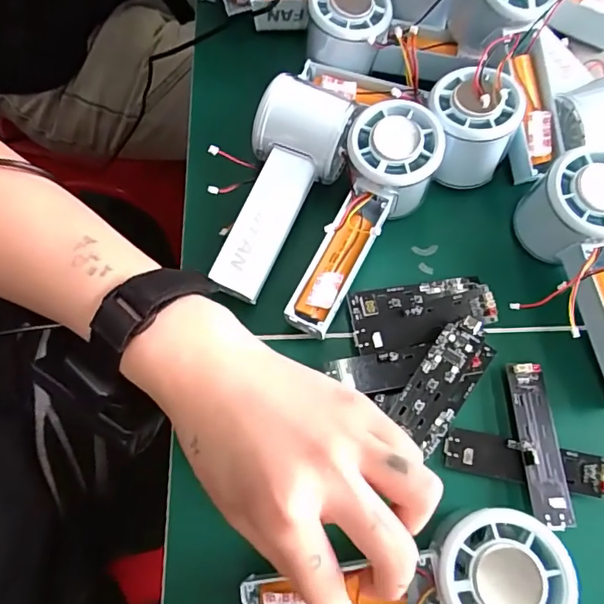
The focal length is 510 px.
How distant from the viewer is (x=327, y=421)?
0.734 ft

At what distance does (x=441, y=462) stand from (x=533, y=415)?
0.061 meters

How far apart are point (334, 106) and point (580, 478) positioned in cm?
26.7

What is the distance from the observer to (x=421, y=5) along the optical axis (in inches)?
14.09

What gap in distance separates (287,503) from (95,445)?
23.5cm

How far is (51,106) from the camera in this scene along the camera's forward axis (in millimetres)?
602

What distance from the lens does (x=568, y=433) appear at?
1.021 ft

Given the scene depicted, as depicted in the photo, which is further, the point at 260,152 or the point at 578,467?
the point at 260,152

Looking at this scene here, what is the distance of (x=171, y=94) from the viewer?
1.949 ft

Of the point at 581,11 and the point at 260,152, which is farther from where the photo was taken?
the point at 581,11

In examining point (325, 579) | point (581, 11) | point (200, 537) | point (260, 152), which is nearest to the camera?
point (325, 579)

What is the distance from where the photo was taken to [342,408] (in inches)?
9.32

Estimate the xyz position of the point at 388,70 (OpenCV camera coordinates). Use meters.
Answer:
(0.064, -0.171, 0.379)

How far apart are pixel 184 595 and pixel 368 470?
0.133 m

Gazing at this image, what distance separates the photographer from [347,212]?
0.319 m

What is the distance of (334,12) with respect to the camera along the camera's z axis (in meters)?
0.342

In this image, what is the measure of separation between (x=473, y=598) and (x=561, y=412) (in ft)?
0.452

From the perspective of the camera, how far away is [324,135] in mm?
326

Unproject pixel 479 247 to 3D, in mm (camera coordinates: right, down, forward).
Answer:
(132, -41, 382)

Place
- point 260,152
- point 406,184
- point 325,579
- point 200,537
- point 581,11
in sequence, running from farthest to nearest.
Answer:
point 581,11 → point 260,152 → point 406,184 → point 200,537 → point 325,579

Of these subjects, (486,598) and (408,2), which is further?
(408,2)

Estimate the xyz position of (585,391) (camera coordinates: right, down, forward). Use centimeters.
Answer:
(17.7, 5.6, 31.9)

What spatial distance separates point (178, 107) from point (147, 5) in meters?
0.137
